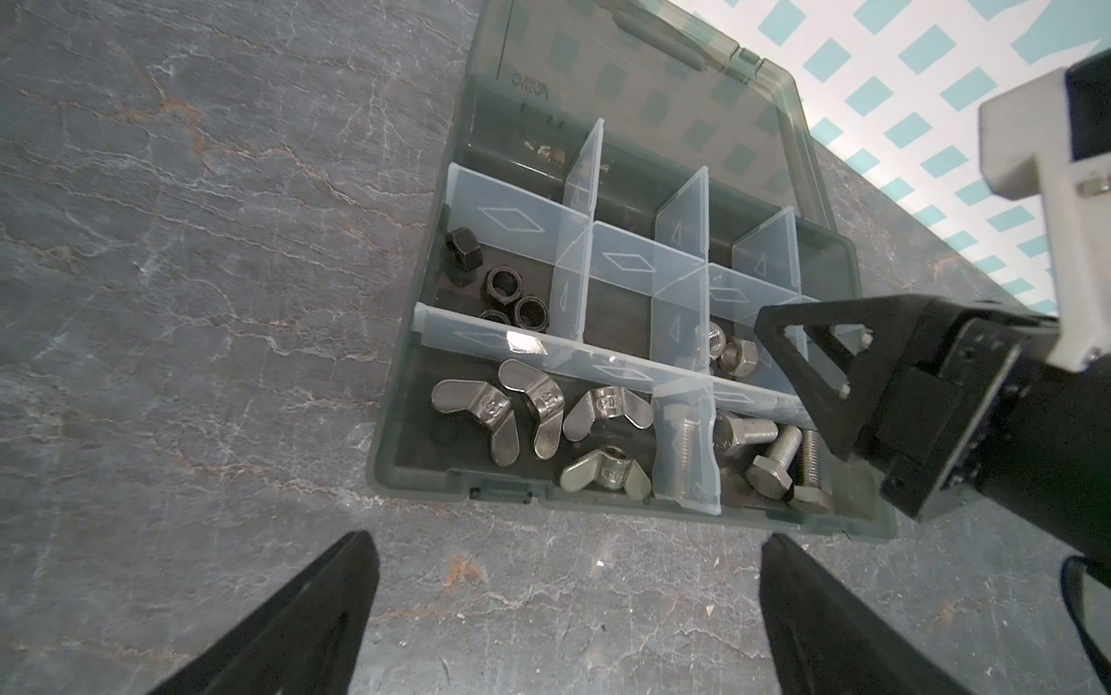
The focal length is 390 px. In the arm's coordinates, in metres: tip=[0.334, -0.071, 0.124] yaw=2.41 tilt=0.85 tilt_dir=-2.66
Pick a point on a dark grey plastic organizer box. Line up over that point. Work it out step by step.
Dark grey plastic organizer box: at (631, 179)
Spot straight below the gripper: (471, 514)
Offset right in the image ≈ 0.088 m
Offset up in the image ≈ 0.193 m
Image right, in the arm's axes = (cos(yaw), sin(yaw)) = (cos(2.41), sin(2.41)) = (-0.744, 0.668)
Image up, in the arm's axes = (-sin(yaw), cos(yaw)) = (-0.668, -0.744)
Move = offset right * image right + offset up * image up = 0.088 * (-0.744, 0.668) + 0.193 * (-0.668, -0.744) = (-0.194, -0.085) m
New position = tip + move = (0.334, -0.071) + (-0.194, -0.085) = (0.140, -0.156) m
Distance to move = sqrt((-0.194)^2 + (-0.085)^2) = 0.212 m
Lined up already (within 0.02 m)? 0.212 >= 0.02, so no
